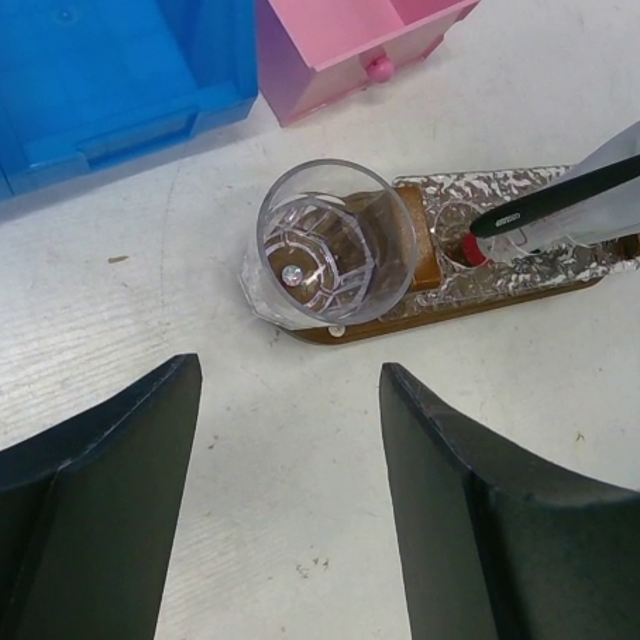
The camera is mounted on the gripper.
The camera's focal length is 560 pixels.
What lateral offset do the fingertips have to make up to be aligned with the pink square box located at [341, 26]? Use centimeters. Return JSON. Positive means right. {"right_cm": 2.7}
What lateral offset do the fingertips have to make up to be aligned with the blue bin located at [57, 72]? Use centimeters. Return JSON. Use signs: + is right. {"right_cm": -15.8}
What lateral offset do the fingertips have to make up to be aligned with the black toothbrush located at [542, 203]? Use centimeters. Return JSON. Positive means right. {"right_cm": 11.5}
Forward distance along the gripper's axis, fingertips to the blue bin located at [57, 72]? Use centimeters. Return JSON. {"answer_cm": 25.6}
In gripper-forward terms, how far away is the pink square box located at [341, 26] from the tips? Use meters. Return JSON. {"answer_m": 0.358}
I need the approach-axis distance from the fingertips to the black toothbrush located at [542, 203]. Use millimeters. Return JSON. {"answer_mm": 124}
